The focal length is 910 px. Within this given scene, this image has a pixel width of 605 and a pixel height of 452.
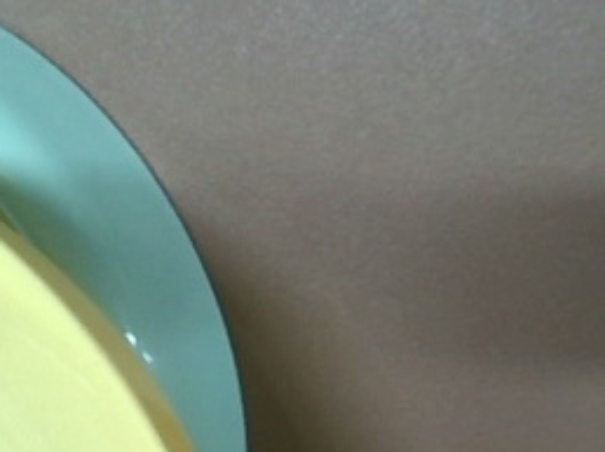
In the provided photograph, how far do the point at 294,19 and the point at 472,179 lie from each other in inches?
1.58

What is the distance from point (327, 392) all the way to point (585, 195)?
5.7 centimetres

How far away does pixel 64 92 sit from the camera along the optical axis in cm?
17.2

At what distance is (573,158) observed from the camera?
0.480ft

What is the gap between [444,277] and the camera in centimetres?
15.5

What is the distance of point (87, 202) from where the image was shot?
16.8 cm

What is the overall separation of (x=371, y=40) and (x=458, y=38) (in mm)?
14

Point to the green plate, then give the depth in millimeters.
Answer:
(59,193), 168 millimeters

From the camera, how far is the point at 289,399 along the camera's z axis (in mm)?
167

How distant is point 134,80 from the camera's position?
0.17 metres

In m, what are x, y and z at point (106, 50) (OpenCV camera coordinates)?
(-0.035, -0.031, 0.170)

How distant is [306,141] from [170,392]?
52mm

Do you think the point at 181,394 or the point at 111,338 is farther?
the point at 181,394

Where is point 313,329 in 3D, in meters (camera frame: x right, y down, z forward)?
(0.002, 0.019, 0.164)

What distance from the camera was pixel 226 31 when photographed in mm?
162

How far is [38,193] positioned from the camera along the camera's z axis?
0.17 metres

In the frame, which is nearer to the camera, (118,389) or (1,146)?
(118,389)
